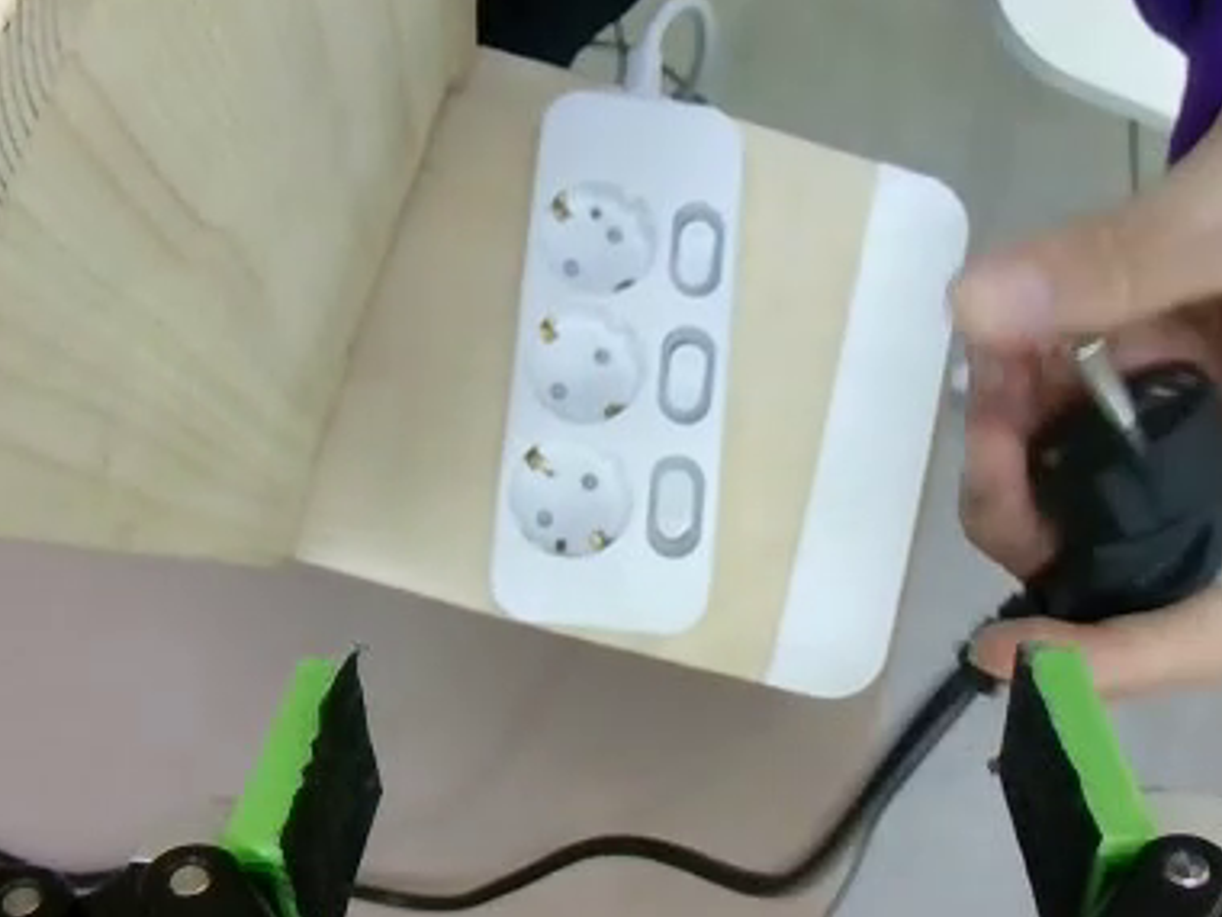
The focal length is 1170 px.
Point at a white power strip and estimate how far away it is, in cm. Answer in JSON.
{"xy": [615, 410], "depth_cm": 36.6}
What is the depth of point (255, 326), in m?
0.257
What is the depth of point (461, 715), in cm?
42.3
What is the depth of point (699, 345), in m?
0.374
